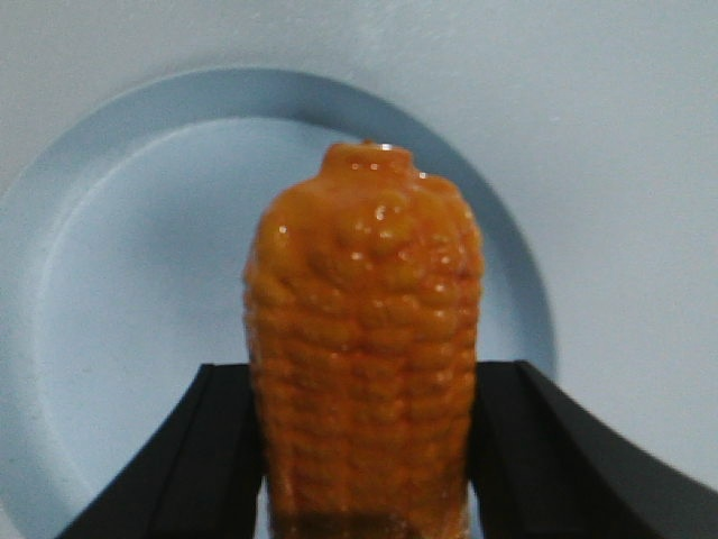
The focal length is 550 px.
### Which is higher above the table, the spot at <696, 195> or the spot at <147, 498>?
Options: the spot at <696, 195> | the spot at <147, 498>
the spot at <147, 498>

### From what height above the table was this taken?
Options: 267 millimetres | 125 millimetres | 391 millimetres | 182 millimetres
182 millimetres

